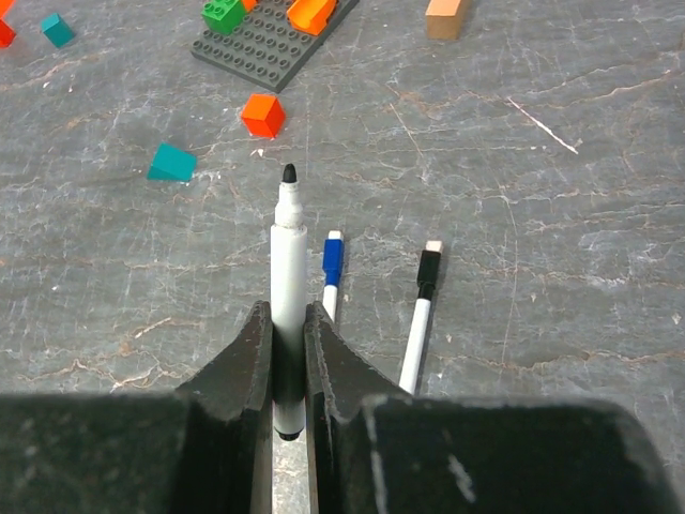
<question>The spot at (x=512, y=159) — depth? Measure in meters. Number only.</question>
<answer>0.341</answer>
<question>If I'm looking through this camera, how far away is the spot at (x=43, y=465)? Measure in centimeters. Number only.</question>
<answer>2.9</answer>
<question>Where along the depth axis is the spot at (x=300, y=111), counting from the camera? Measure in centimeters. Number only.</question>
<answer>40.5</answer>
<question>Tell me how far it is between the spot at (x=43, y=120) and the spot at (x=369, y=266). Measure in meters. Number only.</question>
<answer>0.426</answer>
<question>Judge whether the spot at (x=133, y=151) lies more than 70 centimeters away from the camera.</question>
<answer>no</answer>
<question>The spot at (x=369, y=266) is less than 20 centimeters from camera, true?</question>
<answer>no</answer>
